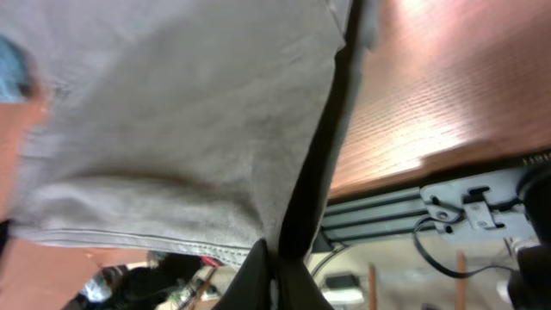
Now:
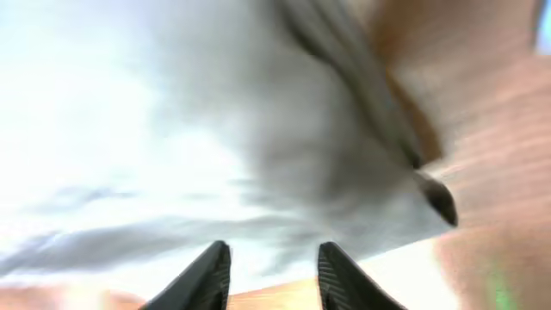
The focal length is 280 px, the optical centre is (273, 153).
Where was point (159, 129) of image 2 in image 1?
out of view
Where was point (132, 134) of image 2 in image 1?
out of view
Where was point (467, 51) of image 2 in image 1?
out of view
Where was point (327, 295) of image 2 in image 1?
on the gripper
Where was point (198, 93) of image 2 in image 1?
out of view
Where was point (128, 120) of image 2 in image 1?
out of view
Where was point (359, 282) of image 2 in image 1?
on the gripper
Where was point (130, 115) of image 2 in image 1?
out of view
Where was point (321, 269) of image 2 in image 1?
on the gripper
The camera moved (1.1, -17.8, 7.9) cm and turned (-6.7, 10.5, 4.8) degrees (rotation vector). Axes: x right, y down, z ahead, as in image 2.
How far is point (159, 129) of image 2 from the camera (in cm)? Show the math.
Match in image 1: out of view, so can't triangulate
Estimated depth ≈ 13.3 cm
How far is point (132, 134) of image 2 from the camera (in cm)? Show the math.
Match in image 1: out of view, so can't triangulate
Estimated depth ≈ 13.8 cm
